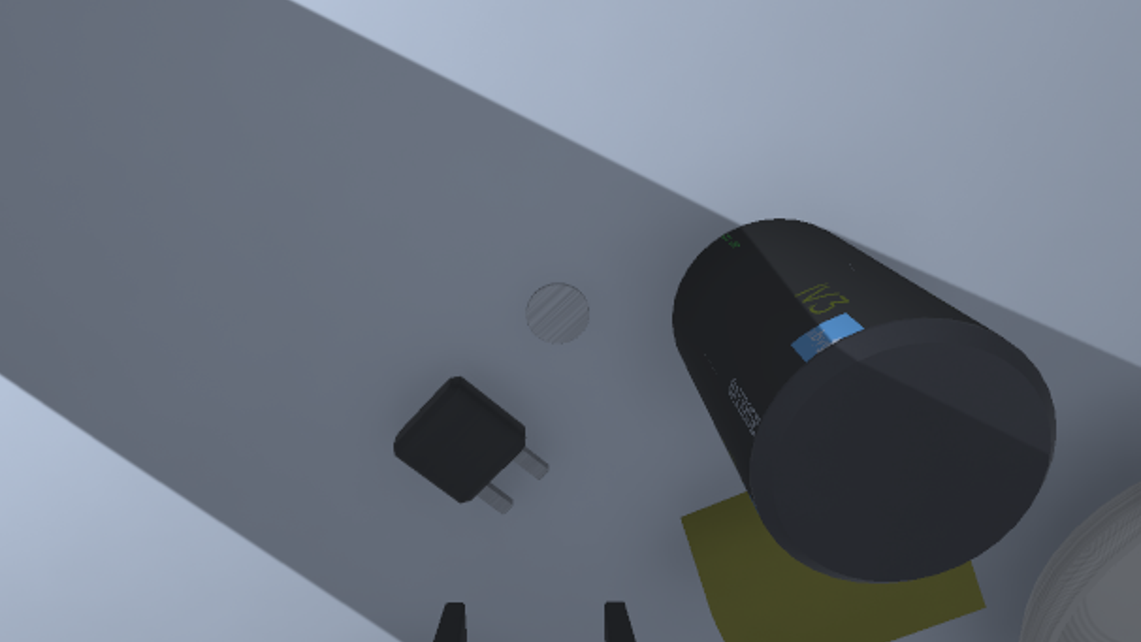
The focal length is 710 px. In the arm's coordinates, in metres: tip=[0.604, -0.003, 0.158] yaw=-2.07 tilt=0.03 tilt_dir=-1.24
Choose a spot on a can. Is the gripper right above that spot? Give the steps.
Can: at (861, 403)
Spot straight below the gripper: (532, 349)
Offset right in the picture ≈ 0.077 m
Offset up in the picture ≈ 0.033 m, after correcting for the viewing angle (in raw pixels, the point is below the landing spot)
Picture right, in the arm's axes = (cos(yaw), sin(yaw)) = (cos(-2.07), sin(-2.07)) = (-0.479, -0.878)
Picture up, in the arm's axes = (-sin(yaw), cos(yaw)) = (0.878, -0.479)
Move = offset right · picture right + offset up · picture up = 0.077 · (-0.479, -0.878) + 0.033 · (0.878, -0.479) = (-0.008, -0.083) m
New position = tip + move = (0.604, -0.003) + (-0.008, -0.083) = (0.596, -0.086) m
Length of the move = √((-0.008)² + (-0.083)²) = 0.083 m
Lined up (within 0.02 m)? 0.083 ≥ 0.02, so no
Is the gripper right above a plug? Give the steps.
Plug: at (466, 445)
Spot straight below the gripper: (532, 349)
Offset right in the picture ≈ -0.027 m
Offset up in the picture ≈ -0.032 m
Picture right, in the arm's axes = (cos(yaw), sin(yaw)) = (cos(-2.07), sin(-2.07)) = (-0.479, -0.878)
Picture up, in the arm's axes = (-sin(yaw), cos(yaw)) = (0.878, -0.479)
Move = offset right · picture right + offset up · picture up = -0.027 · (-0.479, -0.878) + (-0.032) · (0.878, -0.479) = (-0.015, 0.039) m
New position = tip + move = (0.604, -0.003) + (-0.015, 0.039) = (0.589, 0.036) m
Length of the move = √((-0.015)² + 0.039²) = 0.042 m
Lined up (within 0.02 m)? 0.042 ≥ 0.02, so no
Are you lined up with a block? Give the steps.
Block: at (801, 603)
Spot straight below the gripper: (532, 349)
Offset right in the picture ≈ 0.093 m
Offset up in the picture ≈ -0.074 m
Picture right, in the arm's axes = (cos(yaw), sin(yaw)) = (cos(-2.07), sin(-2.07)) = (-0.479, -0.878)
Picture up, in the arm's axes = (-sin(yaw), cos(yaw)) = (0.878, -0.479)
Move = offset right · picture right + offset up · picture up = 0.093 · (-0.479, -0.878) + (-0.074) · (0.878, -0.479) = (-0.110, -0.046) m
New position = tip + move = (0.604, -0.003) + (-0.110, -0.046) = (0.494, -0.049) m
Length of the move = √((-0.110)² + (-0.046)²) = 0.119 m
Lined up (within 0.02 m)? 0.119 ≥ 0.02, so no
